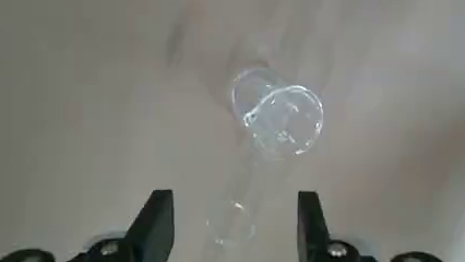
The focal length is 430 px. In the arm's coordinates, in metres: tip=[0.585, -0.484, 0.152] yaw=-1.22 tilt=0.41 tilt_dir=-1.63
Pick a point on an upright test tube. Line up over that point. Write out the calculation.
Upright test tube: at (274, 115)
Going straight down, the gripper lands at: (169, 91)
Gap right in the image ≈ 0.077 m
Gap up in the image ≈ -0.029 m
Image right, in the arm's axes = (cos(yaw), sin(yaw)) = (cos(-1.22), sin(-1.22)) = (0.344, -0.939)
Image up, in the arm's axes = (-sin(yaw), cos(yaw)) = (0.939, 0.344)
Move = gap right × image right + gap up × image up = 0.077 × (0.344, -0.939) + (-0.029) × (0.939, 0.344) = (-0.001, -0.082) m
New position = tip + move = (0.585, -0.484) + (-0.001, -0.082) = (0.584, -0.566) m
Length of the move = √((-0.001)² + (-0.082)²) = 0.082 m
Lined up to begin with (within 0.02 m)? 0.082 ≥ 0.02, so no
